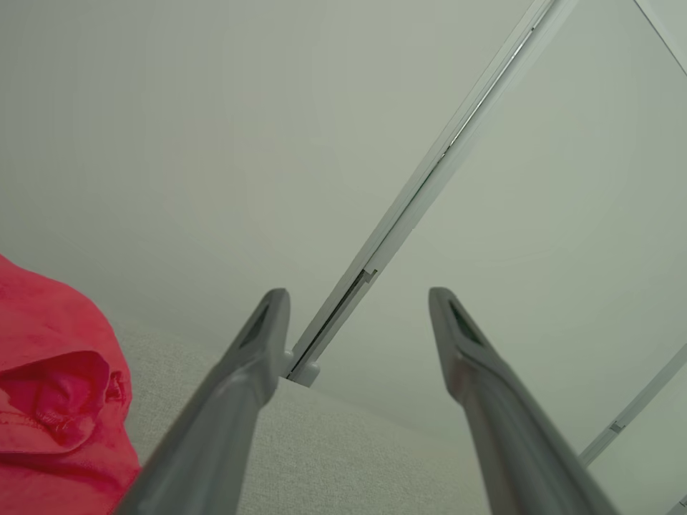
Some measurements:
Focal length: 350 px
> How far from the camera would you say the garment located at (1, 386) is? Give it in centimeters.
17.7 cm
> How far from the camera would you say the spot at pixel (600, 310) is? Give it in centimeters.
88.3 cm
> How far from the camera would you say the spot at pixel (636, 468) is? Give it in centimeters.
107.9 cm
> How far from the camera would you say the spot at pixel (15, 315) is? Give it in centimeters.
20.7 cm
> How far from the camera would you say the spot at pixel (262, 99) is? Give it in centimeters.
61.8 cm
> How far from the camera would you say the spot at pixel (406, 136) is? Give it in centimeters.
68.6 cm
